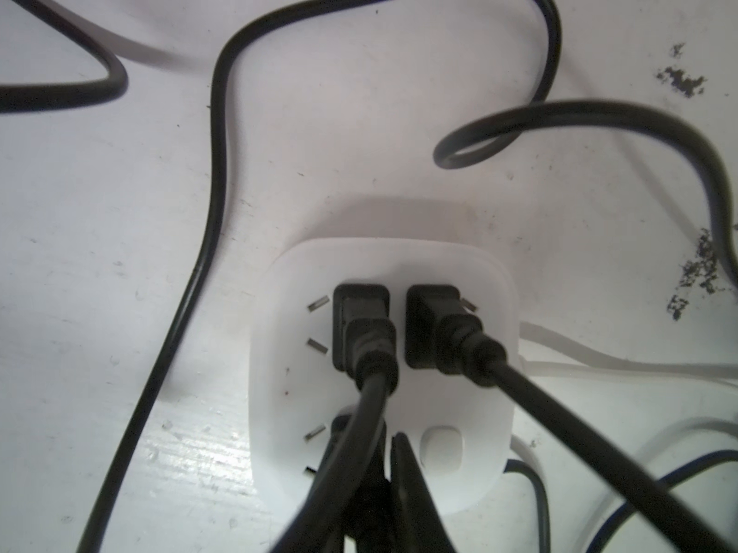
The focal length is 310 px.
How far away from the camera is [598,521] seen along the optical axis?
0.168 metres

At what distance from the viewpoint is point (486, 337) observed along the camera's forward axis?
0.078m

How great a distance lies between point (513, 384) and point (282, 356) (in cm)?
6.9

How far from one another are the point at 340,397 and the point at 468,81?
13.3 centimetres

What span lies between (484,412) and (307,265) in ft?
0.277

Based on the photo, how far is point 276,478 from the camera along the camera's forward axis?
10.6 cm

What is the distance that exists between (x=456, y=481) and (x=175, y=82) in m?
0.178

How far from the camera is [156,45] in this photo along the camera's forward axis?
114 millimetres

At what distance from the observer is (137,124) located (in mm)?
115

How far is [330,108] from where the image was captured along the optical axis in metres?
0.126

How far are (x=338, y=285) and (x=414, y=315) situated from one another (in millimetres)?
27

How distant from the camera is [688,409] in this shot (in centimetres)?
17.1

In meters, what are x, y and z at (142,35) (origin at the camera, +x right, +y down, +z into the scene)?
(-0.084, -0.083, 0.113)

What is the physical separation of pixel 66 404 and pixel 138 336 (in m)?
0.036

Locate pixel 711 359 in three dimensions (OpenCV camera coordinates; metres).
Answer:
(0.189, 0.043, 0.171)

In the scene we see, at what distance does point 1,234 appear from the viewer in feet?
0.364

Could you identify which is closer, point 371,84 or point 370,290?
point 370,290

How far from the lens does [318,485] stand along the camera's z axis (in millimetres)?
62

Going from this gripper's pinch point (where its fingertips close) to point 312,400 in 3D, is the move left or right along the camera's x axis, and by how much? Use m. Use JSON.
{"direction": "left", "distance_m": 0.019}

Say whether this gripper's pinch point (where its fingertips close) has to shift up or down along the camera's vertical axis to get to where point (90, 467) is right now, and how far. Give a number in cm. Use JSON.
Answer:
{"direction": "down", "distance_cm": 2.1}

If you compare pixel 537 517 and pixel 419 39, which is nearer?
pixel 419 39

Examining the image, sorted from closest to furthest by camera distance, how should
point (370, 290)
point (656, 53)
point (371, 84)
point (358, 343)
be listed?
point (358, 343)
point (370, 290)
point (371, 84)
point (656, 53)

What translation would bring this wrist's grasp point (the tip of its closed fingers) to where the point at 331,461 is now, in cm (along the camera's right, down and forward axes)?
(-0.8, -1.5, -3.4)

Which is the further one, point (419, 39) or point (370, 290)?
point (419, 39)

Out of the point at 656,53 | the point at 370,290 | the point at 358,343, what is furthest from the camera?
the point at 656,53

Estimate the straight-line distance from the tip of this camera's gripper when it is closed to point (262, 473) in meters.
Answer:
0.041

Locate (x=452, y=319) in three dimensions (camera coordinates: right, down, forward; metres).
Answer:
(0.023, 0.011, 0.087)
